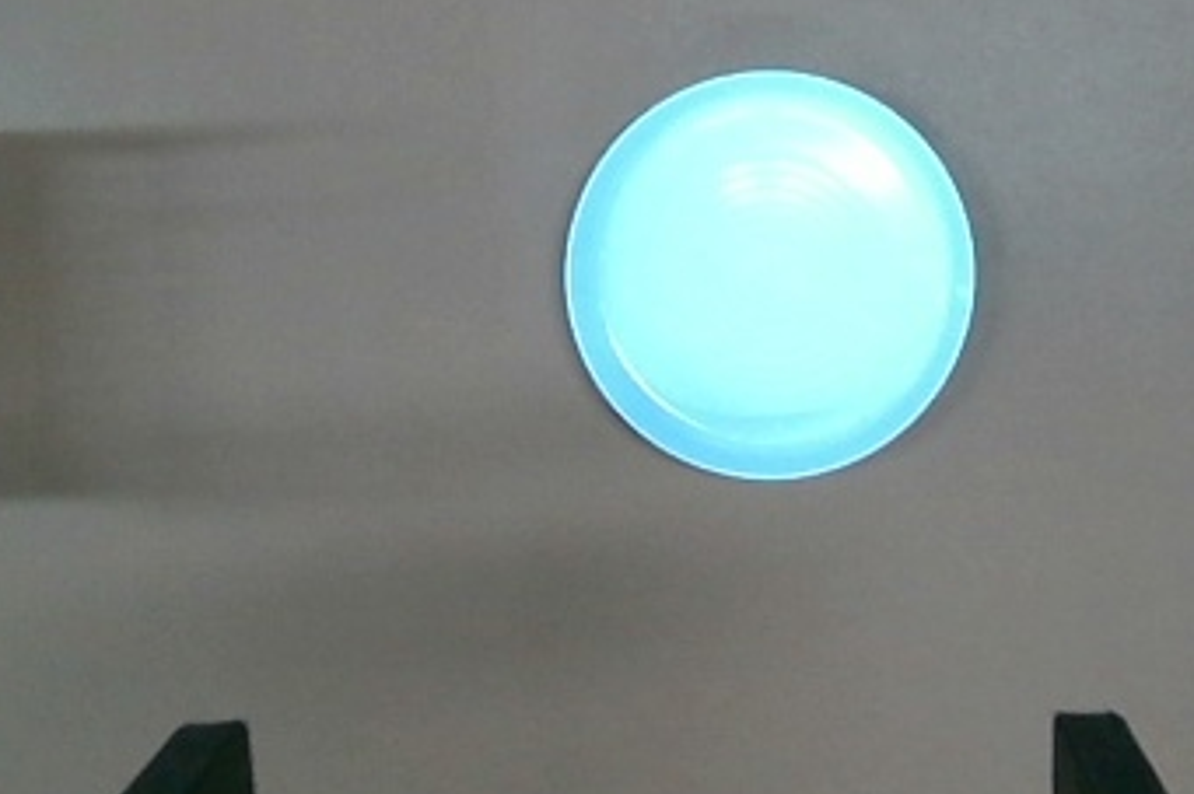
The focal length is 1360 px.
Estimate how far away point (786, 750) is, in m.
0.632
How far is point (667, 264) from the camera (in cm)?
62.8
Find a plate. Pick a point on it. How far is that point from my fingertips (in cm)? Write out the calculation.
Where the fingertips would meet: pixel (655, 743), depth ≈ 16.4 cm
Plate: pixel (772, 278), depth ≈ 62.8 cm
Ahead = object depth - fingertip depth = 62.8 - 16.4 = 46.4 cm
Right of the fingertips ≈ 2.4 cm
Down from the fingertips ≈ -4.7 cm
Distance = √(ahead² + right² + down²) = √(46.4² + 2.4² + (-4.7)²) = 46.7 cm
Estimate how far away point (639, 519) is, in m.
0.631
